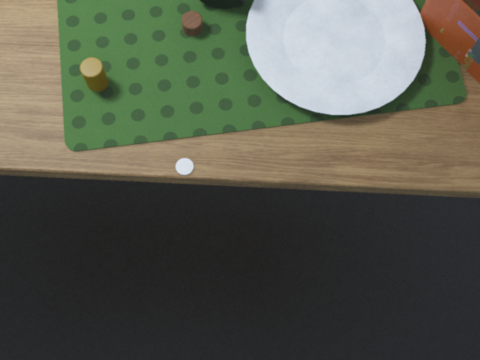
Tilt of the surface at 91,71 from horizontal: 0 degrees
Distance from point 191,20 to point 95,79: 169 millimetres
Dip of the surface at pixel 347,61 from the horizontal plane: 0 degrees
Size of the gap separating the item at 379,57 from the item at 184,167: 155 millimetres
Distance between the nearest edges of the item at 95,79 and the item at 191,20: 134 millimetres
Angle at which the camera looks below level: 71 degrees
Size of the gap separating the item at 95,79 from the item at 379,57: 209 millimetres
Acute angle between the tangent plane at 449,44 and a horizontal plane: 90 degrees
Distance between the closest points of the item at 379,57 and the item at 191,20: 65 millimetres
